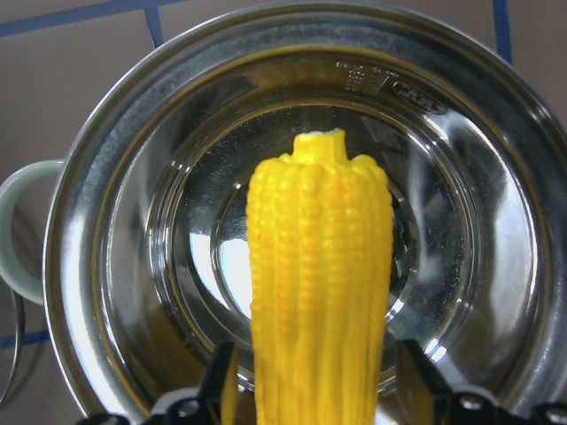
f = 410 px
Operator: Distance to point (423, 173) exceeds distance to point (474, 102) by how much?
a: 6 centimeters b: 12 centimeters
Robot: a
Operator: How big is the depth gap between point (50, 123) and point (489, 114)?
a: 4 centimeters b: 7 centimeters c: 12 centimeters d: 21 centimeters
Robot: c
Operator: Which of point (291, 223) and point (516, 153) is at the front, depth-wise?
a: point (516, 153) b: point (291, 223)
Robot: b
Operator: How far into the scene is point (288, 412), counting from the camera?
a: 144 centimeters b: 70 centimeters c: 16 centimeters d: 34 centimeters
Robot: c
